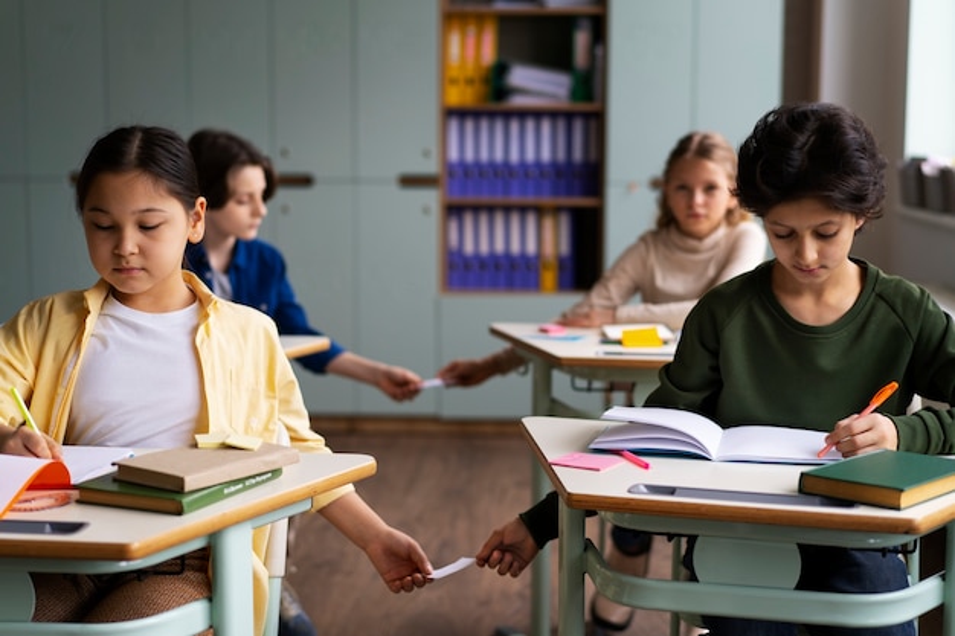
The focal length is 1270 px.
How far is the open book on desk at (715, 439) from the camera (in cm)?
179.3
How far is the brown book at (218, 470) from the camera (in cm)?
151.6
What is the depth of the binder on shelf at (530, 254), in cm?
549.6
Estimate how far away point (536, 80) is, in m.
5.375
